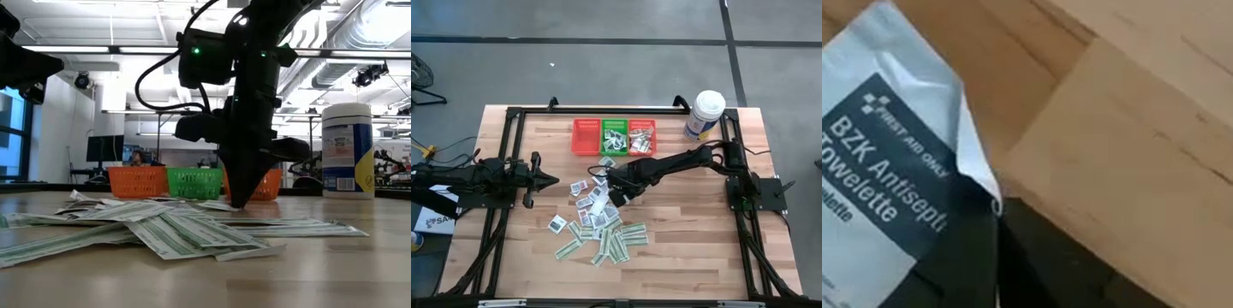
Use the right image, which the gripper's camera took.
depth difference (point (1014, 185) farther than point (924, 276)): 0.039 m
direct distance the white towelette packet located at (839, 194)–point (957, 111): 0.027 m
nearer the camera, point (1047, 278) or point (1087, 13): Point (1047, 278)
the white towelette packet located at (839, 194) depth value: 0.106 m
